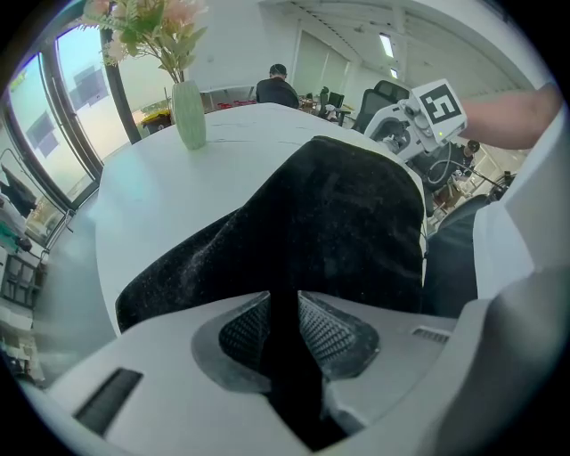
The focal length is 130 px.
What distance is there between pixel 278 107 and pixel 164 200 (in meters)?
0.591

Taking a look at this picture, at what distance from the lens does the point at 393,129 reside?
7.08 inches

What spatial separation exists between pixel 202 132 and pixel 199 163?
76 mm

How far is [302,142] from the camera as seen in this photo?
0.909 feet

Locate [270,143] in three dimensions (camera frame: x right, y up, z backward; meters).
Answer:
(-0.030, 0.171, -0.253)

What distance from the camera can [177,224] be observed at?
132mm

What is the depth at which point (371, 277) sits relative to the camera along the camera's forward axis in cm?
11.1

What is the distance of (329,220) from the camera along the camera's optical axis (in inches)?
5.04

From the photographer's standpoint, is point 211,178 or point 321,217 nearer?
point 321,217

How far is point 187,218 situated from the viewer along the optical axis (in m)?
0.138

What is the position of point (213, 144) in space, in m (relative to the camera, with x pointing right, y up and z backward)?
(-0.146, 0.167, -0.232)

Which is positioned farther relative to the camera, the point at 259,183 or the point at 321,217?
the point at 259,183

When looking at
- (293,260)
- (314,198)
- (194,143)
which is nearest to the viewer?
(293,260)

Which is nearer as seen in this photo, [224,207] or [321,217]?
[321,217]

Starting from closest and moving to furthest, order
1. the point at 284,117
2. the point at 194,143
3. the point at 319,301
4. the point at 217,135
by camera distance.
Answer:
the point at 319,301 → the point at 194,143 → the point at 217,135 → the point at 284,117

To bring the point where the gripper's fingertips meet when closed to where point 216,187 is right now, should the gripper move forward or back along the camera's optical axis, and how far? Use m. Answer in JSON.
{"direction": "forward", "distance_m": 0.059}

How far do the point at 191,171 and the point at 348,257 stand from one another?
0.247m

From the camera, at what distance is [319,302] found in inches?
3.17

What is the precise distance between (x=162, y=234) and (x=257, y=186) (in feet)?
0.435

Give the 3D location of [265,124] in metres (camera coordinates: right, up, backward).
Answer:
(-0.052, 0.284, -0.320)

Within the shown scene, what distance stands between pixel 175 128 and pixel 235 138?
0.241m

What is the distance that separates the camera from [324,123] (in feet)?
1.340

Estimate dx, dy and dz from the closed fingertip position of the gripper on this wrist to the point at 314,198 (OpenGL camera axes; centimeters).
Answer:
(2.3, 8.2, -2.5)

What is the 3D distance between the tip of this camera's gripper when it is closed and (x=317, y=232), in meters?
0.054

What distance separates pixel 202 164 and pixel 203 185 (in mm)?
59

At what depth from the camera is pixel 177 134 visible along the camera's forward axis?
0.843 ft

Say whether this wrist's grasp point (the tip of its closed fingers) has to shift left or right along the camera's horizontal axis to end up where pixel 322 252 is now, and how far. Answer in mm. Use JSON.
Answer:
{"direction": "right", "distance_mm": 26}
